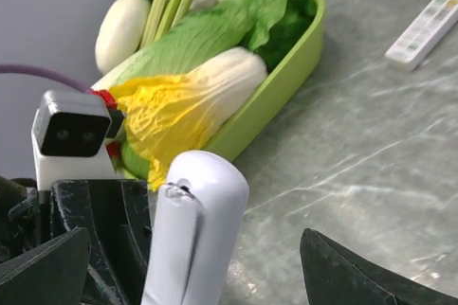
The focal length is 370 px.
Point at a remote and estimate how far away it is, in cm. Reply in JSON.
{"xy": [451, 3], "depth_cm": 43.7}
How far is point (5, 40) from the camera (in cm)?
56.0
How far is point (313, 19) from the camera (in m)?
0.472
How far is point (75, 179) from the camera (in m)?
0.266
